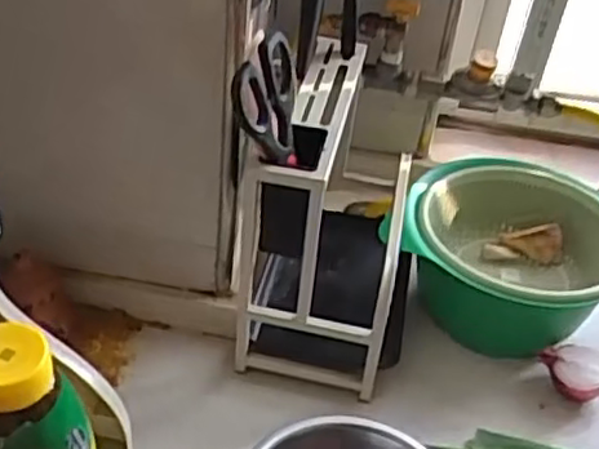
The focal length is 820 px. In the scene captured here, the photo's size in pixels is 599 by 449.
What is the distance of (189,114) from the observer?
84.3 cm

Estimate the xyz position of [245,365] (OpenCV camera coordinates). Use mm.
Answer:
(-53, 139, 805)

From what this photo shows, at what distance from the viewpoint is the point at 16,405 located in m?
0.495

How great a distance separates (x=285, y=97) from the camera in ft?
2.156

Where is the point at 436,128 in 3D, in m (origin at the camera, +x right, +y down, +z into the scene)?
(0.186, -0.130, 1.122)

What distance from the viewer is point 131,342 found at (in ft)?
2.720

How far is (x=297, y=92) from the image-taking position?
77.5 centimetres

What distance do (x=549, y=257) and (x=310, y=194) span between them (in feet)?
1.120

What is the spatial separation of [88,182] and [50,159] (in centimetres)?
4.8

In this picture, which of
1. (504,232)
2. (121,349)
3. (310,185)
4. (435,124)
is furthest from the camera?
(435,124)

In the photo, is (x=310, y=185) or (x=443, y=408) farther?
(x=443, y=408)

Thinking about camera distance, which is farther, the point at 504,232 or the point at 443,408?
the point at 504,232

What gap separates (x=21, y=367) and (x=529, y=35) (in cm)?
82.0

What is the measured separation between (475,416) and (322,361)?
15.6 centimetres

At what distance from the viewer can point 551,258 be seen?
889mm

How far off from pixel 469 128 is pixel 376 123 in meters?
0.174

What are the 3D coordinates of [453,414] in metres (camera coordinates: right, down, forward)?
(0.147, 0.182, 0.792)

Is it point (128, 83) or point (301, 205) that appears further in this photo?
point (128, 83)

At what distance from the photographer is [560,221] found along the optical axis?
0.891 metres

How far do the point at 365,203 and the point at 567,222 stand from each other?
9.85 inches

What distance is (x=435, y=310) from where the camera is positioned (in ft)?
2.955

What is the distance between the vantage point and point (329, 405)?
2.624 feet

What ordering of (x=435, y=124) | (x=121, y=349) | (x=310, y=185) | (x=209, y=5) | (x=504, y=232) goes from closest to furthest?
(x=310, y=185), (x=209, y=5), (x=121, y=349), (x=504, y=232), (x=435, y=124)
